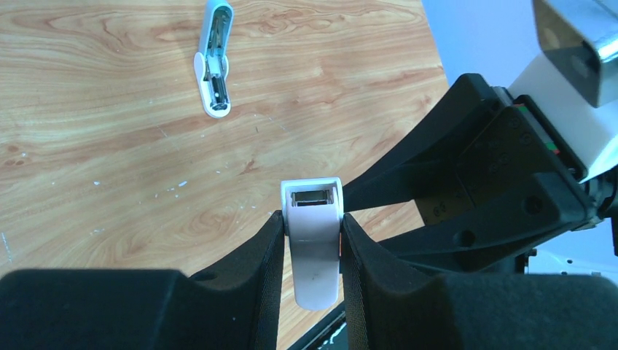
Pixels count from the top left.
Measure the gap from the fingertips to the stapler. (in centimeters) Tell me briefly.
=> About 1.8cm.
